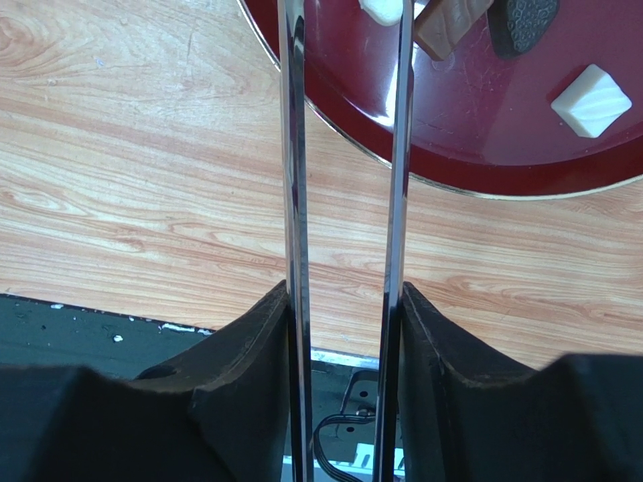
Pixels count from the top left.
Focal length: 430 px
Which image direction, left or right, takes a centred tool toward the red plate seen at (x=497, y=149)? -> right
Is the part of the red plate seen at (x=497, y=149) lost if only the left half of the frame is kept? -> yes
